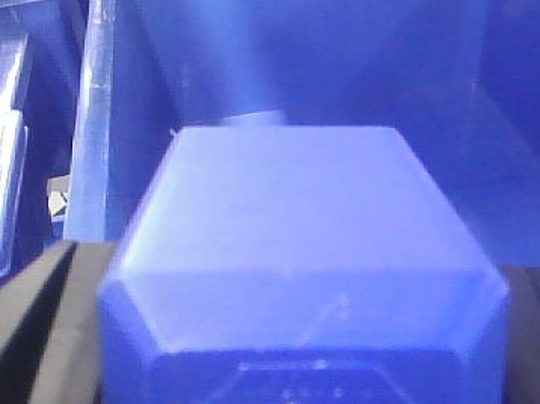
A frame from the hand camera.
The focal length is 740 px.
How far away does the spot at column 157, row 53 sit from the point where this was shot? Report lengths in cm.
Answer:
Roughly 64.0 cm.
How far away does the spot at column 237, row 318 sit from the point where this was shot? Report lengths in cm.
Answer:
Its depth is about 7.3 cm.
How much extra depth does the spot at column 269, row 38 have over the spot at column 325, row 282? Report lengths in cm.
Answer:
By about 56.8 cm.
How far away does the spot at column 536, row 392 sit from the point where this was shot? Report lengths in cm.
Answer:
About 8.4 cm from the camera.
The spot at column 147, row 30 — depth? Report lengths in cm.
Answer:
Estimated at 62.5 cm.
